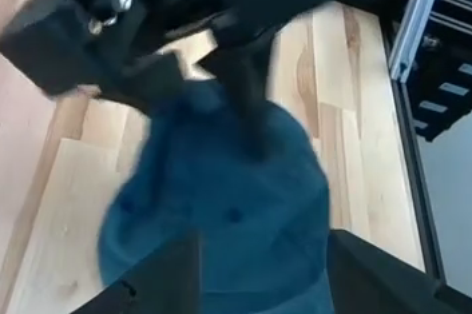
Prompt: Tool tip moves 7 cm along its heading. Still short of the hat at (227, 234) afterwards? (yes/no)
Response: Yes

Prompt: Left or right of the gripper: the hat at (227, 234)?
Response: That's left.

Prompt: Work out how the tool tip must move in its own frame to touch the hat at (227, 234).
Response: Shift 1.2 cm left, 6.9 cm down and 13.5 cm forward.

